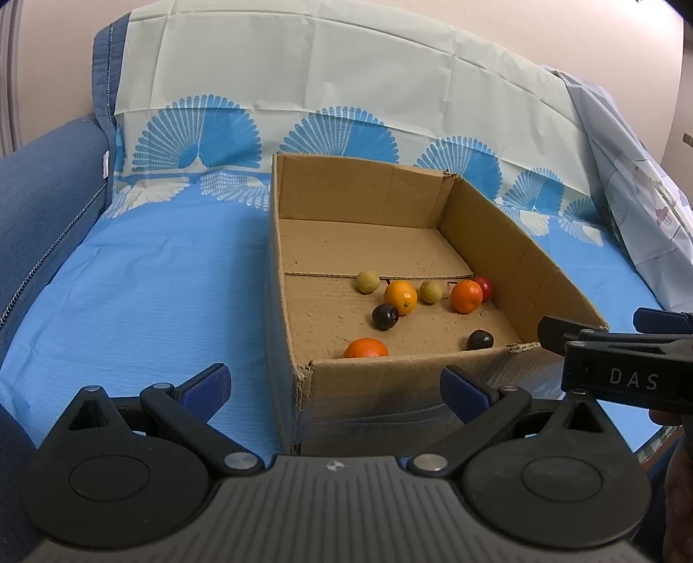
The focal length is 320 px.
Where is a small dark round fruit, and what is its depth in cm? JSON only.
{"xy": [386, 315], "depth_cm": 31.4}
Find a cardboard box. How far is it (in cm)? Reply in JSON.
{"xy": [345, 218], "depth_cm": 47.9}
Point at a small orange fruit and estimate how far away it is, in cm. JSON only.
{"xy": [467, 294], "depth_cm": 34.5}
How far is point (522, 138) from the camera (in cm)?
68.9
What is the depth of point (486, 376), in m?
0.181
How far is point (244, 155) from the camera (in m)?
0.588
